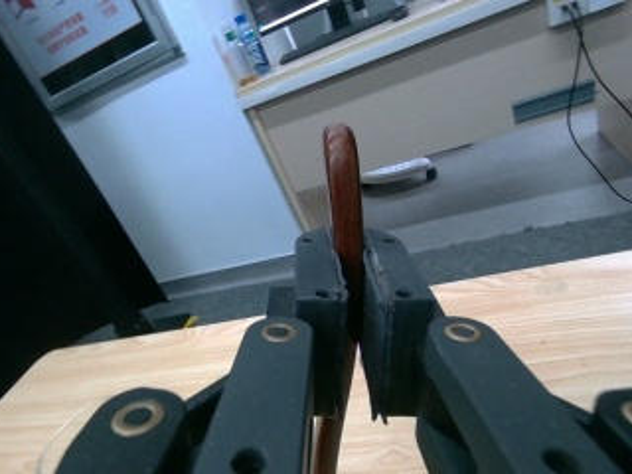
### Tell me the distance from the viewpoint to point (555, 226). In meters, please. Roughly is fine.
1.4m.

### Check which of point (236, 324) and point (579, 194) is farther from the camera.
Point (579, 194).

### Let me know the depth of point (14, 411). In meters, please. Roughly is fine.
0.5m.

### Check whether the distance from the camera to point (429, 79) is below 3m.
Yes.

### Estimate how far from the lens point (561, 216) is. In meters, please. Roughly is fine.
1.4m.

### What's the distance from my viewpoint to point (484, 121) in meters? Roughly is fine.
1.3m.

### distance from point (579, 194) to point (484, 121) in meters? Roughly is fine.
0.4m.

